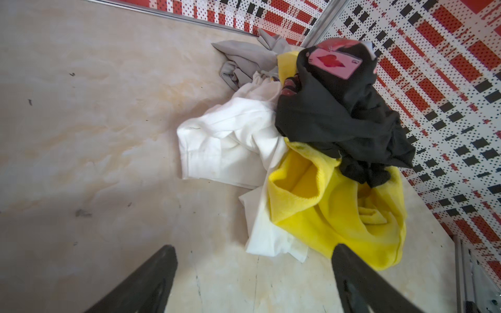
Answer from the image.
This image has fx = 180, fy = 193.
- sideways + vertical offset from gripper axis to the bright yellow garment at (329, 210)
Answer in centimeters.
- It's 9.0 centimeters right and 5.7 centimeters down.
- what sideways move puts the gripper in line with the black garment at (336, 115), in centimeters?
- Probably 8.4 centimeters right.
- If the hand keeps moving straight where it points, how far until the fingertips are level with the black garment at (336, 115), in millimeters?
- Something like 109 millimeters.
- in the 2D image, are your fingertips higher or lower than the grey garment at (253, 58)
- In the 2D image, the fingertips appear lower than the grey garment at (253, 58).
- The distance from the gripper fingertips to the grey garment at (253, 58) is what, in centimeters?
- That's about 32.1 centimeters.
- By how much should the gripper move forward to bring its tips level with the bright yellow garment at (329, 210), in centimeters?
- About 9.3 centimeters.
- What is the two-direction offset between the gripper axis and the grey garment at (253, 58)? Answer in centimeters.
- Shift 0.3 centimeters right and 9.2 centimeters up.
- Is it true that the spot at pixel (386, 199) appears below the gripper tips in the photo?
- No.
